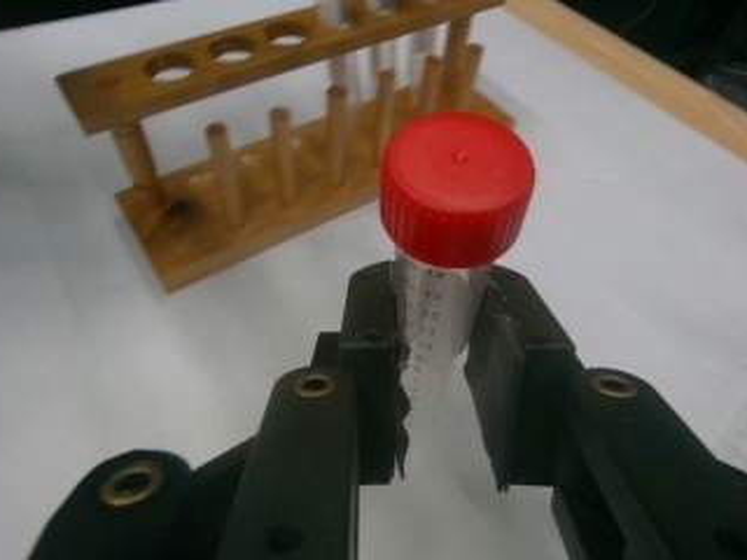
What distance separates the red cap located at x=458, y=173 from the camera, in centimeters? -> Roughly 5.6 cm
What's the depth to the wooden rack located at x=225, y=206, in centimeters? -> Roughly 25.0 cm
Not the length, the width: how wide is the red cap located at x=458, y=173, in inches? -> Roughly 0.7 in
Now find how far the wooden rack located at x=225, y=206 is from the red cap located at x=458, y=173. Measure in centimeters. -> Roughly 21.3 cm
